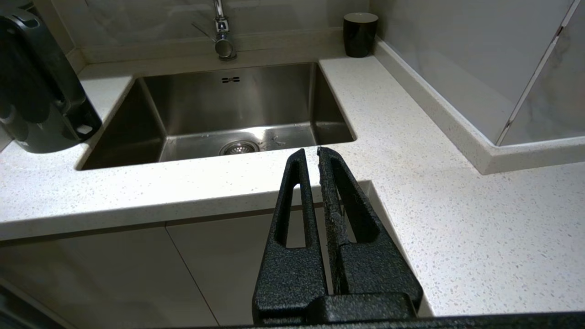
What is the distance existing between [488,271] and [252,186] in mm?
326

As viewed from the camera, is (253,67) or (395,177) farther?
(253,67)

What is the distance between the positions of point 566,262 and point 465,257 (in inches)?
4.41

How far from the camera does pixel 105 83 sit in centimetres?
73.1

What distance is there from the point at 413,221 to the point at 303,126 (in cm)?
58.4

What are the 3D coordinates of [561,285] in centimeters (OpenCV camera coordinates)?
(29.6, 13.3, 32.2)

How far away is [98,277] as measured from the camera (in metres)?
0.54

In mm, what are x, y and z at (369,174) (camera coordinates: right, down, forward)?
(120, 14, 465)

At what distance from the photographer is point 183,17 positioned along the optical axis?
2.688ft

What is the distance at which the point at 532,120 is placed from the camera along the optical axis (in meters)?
0.42

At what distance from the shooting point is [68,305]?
593 mm

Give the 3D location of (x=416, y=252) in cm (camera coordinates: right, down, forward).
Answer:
(15.2, 10.8, 36.2)

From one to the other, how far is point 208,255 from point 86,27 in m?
0.73

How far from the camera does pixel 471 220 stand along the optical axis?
392mm

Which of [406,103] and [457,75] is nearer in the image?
[457,75]

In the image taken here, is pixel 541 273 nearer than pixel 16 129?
Yes

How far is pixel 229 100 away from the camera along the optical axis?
857 millimetres

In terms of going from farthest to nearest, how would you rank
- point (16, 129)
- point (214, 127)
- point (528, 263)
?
point (214, 127), point (16, 129), point (528, 263)

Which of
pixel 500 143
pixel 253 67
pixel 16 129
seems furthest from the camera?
pixel 253 67

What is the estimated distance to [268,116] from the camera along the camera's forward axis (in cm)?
90.5

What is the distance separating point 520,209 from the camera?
0.40 m

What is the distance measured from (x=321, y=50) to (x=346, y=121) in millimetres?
354

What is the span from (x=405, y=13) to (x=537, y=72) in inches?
13.86
